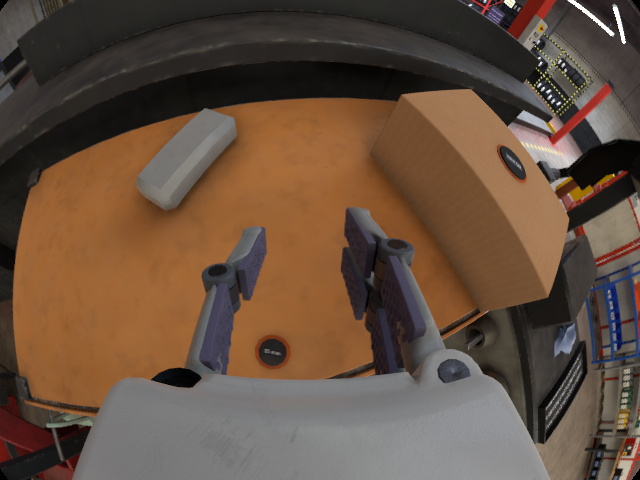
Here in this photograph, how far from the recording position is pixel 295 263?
9.48 inches

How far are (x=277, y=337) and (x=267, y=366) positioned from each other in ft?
0.10

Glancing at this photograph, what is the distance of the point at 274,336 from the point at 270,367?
0.03 meters

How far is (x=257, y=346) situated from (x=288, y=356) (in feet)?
0.10

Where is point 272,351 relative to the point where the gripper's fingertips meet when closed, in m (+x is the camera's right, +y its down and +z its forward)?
(-0.036, 0.096, 0.072)

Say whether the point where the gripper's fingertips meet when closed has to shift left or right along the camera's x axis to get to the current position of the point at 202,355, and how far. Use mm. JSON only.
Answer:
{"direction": "left", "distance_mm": 24}

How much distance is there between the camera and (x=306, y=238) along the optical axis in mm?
253

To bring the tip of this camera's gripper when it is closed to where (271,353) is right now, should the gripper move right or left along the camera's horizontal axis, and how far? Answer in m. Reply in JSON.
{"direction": "left", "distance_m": 0.037}

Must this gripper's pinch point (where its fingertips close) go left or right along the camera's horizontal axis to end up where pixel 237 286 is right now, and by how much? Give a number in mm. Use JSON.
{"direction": "left", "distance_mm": 28}

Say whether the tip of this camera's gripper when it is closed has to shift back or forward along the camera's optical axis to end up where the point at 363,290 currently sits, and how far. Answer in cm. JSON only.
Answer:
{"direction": "back", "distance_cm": 2.2}

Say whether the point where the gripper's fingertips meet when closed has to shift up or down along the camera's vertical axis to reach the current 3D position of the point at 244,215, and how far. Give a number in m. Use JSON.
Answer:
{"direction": "up", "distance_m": 0.035}

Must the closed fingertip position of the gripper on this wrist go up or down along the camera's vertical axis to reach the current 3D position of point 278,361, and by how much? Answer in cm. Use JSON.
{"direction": "down", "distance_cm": 10.6}

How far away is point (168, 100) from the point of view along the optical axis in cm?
35.5

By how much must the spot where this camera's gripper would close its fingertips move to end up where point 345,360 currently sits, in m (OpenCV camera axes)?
(0.034, 0.112, 0.084)

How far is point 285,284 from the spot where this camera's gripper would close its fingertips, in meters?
0.11

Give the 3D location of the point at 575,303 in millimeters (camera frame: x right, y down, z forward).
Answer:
(620, 154, 317)

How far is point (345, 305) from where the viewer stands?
23.4 cm

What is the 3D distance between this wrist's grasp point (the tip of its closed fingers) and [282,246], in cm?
11.9

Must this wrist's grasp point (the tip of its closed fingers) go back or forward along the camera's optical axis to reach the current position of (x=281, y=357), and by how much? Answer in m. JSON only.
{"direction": "forward", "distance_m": 0.071}

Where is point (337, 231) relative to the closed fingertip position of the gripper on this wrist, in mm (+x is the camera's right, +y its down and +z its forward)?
(28, -17, 132)
